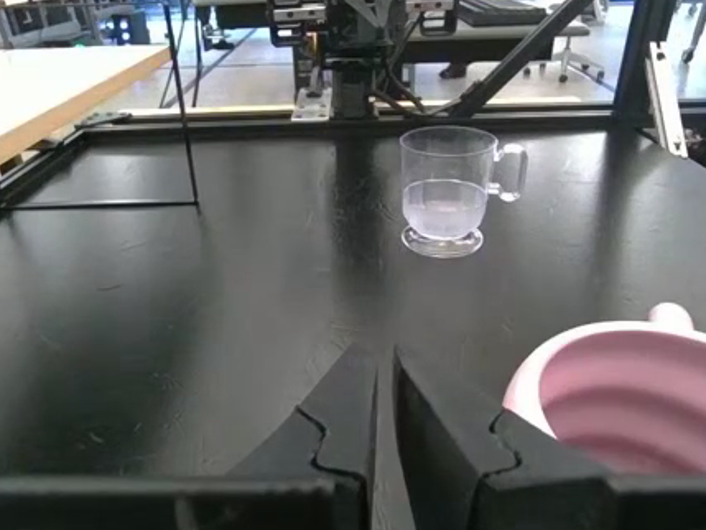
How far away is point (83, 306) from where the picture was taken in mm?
371

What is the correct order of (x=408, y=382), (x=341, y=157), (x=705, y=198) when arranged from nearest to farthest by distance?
(x=408, y=382), (x=705, y=198), (x=341, y=157)

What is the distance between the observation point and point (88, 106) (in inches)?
12.69

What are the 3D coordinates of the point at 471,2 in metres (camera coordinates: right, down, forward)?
(0.267, -0.595, 1.224)

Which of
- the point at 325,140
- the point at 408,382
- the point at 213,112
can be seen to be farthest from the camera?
the point at 213,112

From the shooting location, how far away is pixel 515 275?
1.289 ft

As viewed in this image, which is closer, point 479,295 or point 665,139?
point 479,295

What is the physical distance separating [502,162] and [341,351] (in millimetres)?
201

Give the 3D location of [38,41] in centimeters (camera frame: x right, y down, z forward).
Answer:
(-263.7, -186.9, 437.5)

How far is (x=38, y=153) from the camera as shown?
0.64 metres

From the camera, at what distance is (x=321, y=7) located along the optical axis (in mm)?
513

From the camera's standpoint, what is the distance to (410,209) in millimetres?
424

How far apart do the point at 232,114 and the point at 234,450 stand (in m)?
0.61

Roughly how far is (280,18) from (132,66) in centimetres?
17.8

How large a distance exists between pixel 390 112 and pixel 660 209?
371 mm

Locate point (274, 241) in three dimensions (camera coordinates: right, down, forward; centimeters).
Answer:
(-6.7, -2.0, 44.9)

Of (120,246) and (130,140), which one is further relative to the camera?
(130,140)

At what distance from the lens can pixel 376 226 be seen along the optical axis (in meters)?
0.47

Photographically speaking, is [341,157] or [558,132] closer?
[341,157]

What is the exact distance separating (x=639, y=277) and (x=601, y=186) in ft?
0.57

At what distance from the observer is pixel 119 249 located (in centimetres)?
44.4

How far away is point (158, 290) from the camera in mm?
386

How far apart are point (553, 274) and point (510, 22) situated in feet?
2.88
